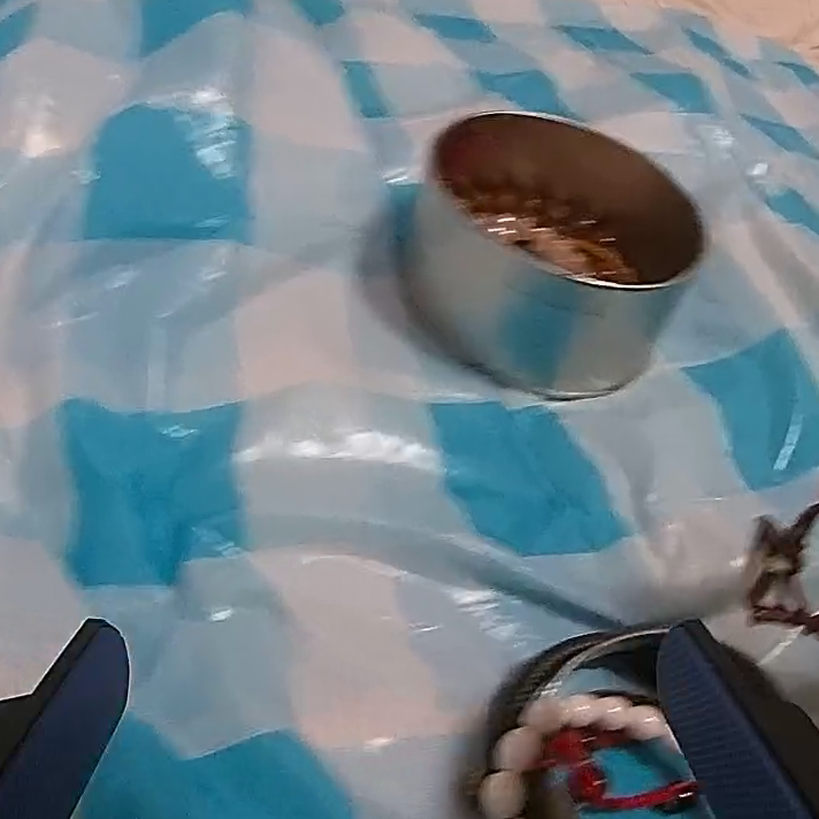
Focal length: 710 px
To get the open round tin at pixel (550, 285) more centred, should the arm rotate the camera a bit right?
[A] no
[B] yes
[B] yes
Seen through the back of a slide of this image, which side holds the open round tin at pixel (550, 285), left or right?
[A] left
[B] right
[A] left
